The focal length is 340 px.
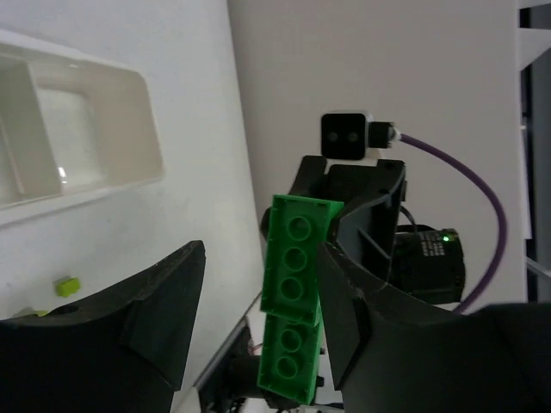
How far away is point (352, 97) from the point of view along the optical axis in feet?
2.301

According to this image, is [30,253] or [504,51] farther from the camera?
[504,51]

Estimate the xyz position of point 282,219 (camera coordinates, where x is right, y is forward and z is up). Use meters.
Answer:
(0.003, 0.186, -0.005)

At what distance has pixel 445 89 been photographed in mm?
661

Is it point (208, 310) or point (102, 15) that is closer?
point (102, 15)

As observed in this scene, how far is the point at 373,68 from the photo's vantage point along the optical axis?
2.238 feet

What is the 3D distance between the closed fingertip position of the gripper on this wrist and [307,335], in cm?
6.7

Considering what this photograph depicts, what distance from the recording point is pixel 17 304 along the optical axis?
231 millimetres

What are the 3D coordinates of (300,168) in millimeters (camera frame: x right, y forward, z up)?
(18, 274, 35)

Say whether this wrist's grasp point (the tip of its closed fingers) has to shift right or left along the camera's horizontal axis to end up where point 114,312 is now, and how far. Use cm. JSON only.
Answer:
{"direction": "left", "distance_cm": 2.9}

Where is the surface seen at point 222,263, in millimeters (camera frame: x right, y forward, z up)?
(-90, 556, -86)

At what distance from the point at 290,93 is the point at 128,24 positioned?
1.337 feet

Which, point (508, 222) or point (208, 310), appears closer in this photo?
point (208, 310)

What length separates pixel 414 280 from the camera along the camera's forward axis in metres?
0.291

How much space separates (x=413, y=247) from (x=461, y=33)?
0.561 metres

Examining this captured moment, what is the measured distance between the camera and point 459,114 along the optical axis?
0.665 m

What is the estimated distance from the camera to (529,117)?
342.1cm

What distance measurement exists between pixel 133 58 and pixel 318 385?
474 mm

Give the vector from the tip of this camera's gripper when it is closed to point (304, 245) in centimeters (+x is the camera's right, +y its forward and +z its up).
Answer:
(2.0, 2.9, -0.2)

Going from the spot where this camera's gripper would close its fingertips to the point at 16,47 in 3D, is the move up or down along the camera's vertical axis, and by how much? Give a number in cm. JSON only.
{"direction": "up", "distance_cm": 10.8}

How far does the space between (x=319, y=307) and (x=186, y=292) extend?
8.6 cm

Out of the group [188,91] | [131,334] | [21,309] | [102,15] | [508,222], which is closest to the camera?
[131,334]

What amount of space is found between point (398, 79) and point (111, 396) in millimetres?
734

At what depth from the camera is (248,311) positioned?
2.128 ft

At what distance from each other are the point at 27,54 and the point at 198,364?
15.53 inches

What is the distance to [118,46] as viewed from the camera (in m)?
0.353

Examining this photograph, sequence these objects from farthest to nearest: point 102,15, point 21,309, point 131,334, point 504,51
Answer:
point 504,51, point 102,15, point 21,309, point 131,334
